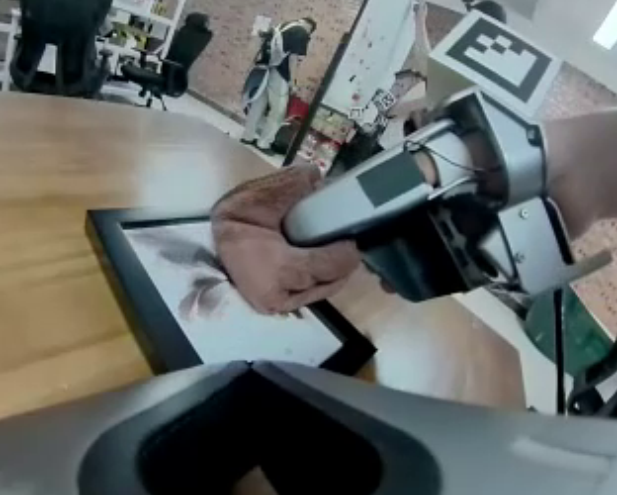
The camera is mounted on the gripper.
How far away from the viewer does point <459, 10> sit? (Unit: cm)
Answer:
~265 cm.
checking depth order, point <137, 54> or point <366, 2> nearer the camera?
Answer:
Point <366, 2>.
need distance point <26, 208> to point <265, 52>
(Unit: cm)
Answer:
~346 cm.
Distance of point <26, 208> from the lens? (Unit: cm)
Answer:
~13 cm.
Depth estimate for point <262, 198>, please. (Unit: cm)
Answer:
~17 cm.
